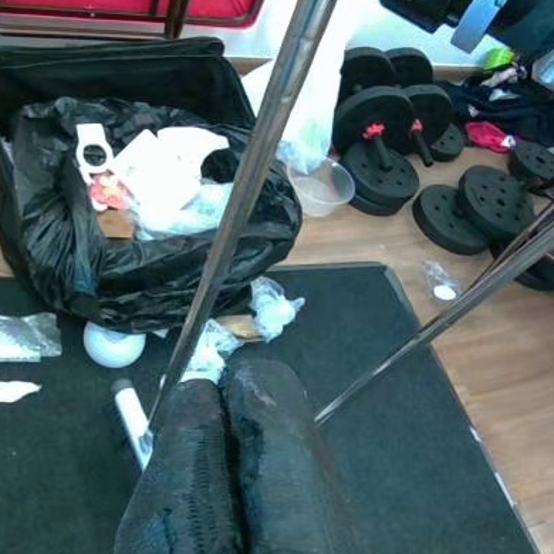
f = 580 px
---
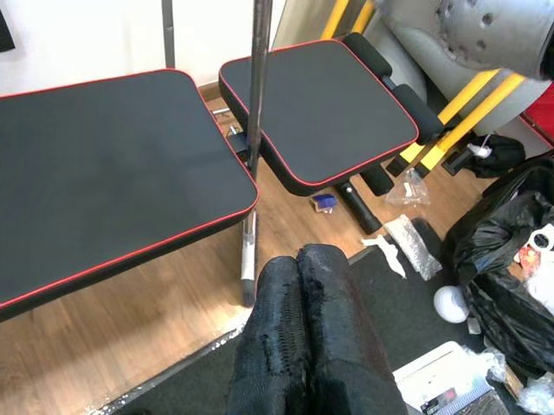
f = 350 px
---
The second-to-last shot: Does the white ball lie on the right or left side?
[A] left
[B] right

A

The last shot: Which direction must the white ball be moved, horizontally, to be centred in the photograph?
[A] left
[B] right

A

